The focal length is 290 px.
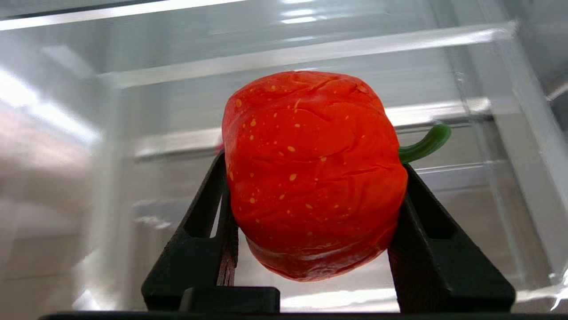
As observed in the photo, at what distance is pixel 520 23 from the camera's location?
1.202ft

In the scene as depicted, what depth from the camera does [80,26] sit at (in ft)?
1.39

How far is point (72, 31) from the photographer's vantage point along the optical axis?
0.42 m

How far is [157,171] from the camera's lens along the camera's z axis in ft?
1.29

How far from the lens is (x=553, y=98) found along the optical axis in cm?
32.5

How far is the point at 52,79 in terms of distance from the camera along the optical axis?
42.8 cm

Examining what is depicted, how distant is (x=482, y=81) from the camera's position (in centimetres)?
34.8

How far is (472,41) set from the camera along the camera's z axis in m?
0.36

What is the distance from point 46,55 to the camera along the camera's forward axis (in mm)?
419
